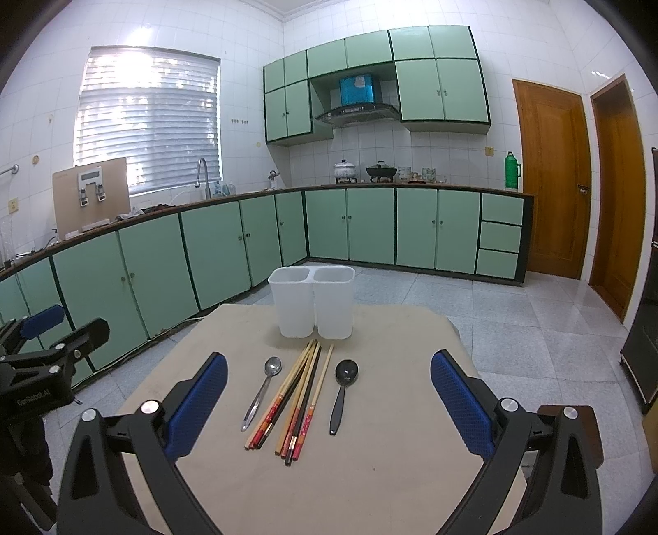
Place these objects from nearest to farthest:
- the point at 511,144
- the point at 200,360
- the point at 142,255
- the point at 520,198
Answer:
1. the point at 200,360
2. the point at 142,255
3. the point at 520,198
4. the point at 511,144

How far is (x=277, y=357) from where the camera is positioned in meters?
0.416

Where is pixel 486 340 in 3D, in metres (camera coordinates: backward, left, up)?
(-1.172, -0.867, -0.330)

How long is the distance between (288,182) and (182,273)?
2067 mm

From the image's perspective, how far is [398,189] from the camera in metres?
1.994

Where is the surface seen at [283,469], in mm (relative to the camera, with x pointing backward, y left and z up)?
(-223, 51, -214)

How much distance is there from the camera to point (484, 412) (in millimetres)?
65

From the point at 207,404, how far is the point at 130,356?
5.224ft

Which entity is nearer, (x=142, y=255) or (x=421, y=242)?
(x=142, y=255)

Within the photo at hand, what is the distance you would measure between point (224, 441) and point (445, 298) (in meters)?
1.722

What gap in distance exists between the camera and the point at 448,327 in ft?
1.548

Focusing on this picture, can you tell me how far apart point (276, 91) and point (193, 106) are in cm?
102.7

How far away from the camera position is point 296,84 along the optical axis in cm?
210.7

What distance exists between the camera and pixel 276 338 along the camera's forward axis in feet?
1.577

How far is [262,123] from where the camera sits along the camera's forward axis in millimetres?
2455

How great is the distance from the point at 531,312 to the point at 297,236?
2.177 meters

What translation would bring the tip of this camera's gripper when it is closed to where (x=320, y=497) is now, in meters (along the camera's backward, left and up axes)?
(-0.059, 0.010, -0.187)

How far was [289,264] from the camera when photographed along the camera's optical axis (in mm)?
2413

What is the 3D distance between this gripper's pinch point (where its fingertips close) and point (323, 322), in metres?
0.334

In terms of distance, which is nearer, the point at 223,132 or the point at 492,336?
the point at 492,336

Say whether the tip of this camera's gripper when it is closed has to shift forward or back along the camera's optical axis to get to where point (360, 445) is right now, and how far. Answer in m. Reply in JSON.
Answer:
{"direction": "forward", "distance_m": 0.122}

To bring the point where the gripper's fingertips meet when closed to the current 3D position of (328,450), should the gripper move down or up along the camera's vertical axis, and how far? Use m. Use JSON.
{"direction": "down", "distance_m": 0.163}

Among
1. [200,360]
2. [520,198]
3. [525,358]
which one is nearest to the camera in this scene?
[200,360]

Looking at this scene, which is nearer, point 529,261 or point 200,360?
point 200,360

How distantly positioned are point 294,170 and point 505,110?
263.6cm

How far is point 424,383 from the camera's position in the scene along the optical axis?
0.339 meters

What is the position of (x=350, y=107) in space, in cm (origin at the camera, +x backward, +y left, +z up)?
(-196.5, -19.5, 161.7)
